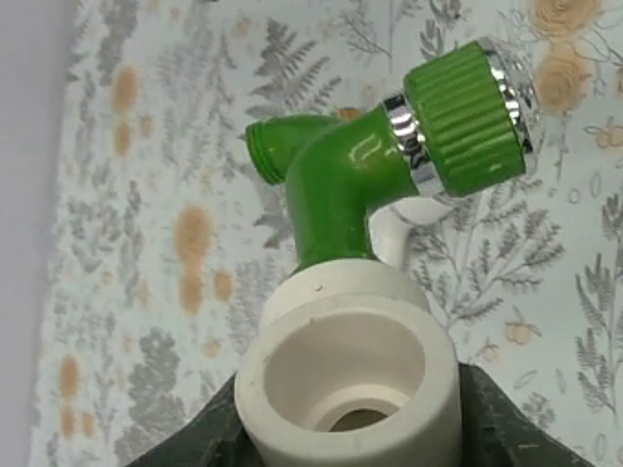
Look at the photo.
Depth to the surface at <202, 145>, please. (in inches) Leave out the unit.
21.5
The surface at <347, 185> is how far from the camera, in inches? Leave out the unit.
7.3
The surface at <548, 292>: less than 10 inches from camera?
No.
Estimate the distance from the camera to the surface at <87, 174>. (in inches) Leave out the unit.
26.6
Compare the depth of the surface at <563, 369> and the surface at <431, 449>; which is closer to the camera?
surface at <431, 449>
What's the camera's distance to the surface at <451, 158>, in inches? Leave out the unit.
7.0
